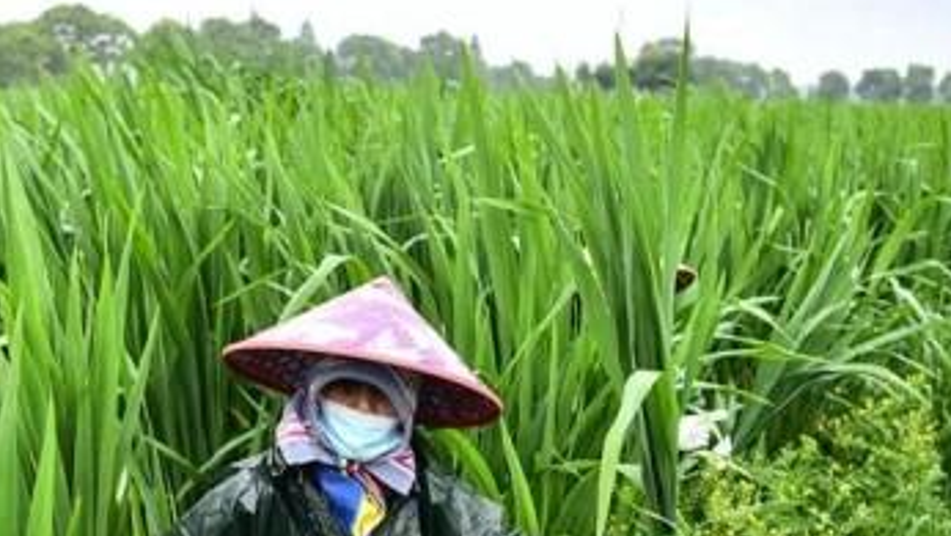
What is the real-world size of the hat brim located at (432,383) at its longest in feet?
~1.5 feet.
How long does the pink patterned hat located at (375,342) measure from end to end in feet?
~1.4 feet.
